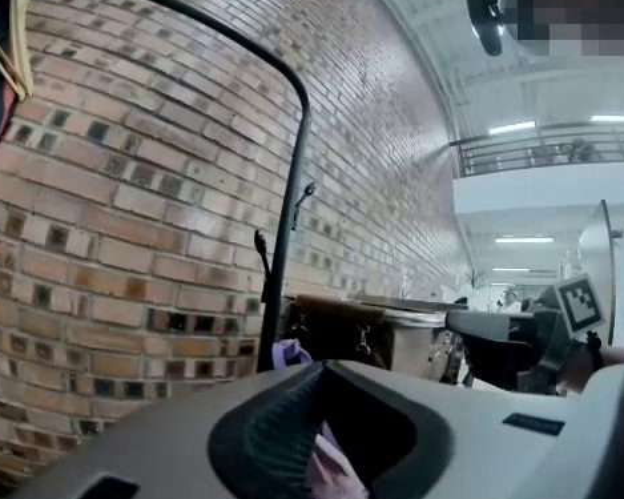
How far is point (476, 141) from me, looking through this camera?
approx. 3108 millimeters
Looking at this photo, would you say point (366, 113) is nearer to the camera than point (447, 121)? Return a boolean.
true
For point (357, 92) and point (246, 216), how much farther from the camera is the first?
approx. 431 millimeters
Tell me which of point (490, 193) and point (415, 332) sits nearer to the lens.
point (415, 332)
